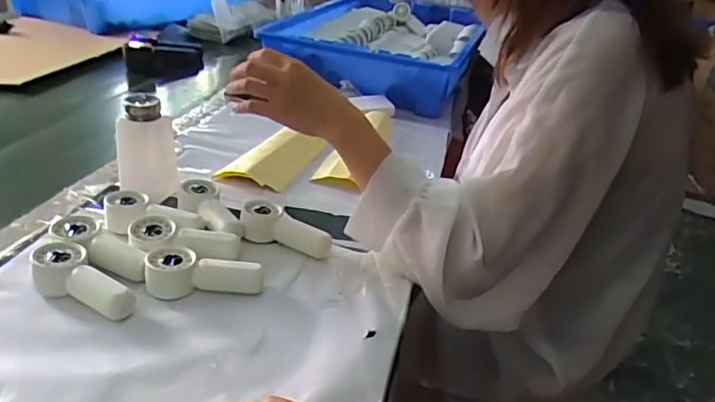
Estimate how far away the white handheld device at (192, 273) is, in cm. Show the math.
Opposite edges: (144, 273), (262, 268)
Actual size ≈ 11.5 cm
Apparent size = √((262 − 144)² + (273 − 268)²) = 118 px
Focal length ≈ 550 px
Depth = focal length × actual size ÷ apparent size = 550 × 11.5 ÷ 118 = 53.6 cm
